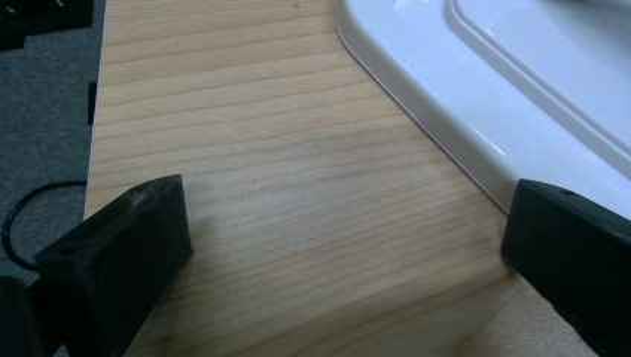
Estimate how far from the lens the point at <195, 48> is. (in cm) Use a full sentence.

The image puts the point at <195, 48> at a depth of 13.5 centimetres.

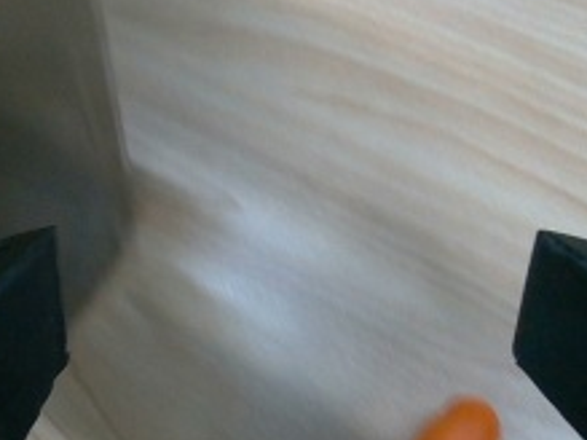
Estimate how far from the lens the point at <550, 84> is. (in cm) Use a full sentence.

The image puts the point at <550, 84> at a depth of 19.8 centimetres.

